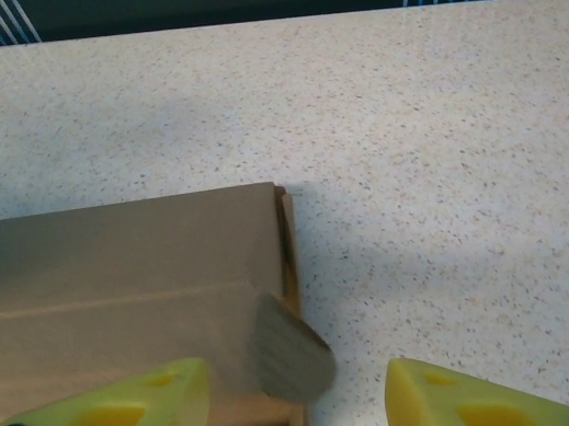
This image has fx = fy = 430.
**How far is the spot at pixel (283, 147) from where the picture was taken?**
15.8 inches

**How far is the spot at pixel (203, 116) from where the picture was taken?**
17.5 inches

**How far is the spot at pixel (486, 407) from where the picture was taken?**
2.7 inches

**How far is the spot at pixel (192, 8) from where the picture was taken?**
22.0 inches

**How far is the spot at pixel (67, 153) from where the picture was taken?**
17.3 inches

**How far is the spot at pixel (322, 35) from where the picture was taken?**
19.8 inches

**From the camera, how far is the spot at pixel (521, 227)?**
12.5 inches

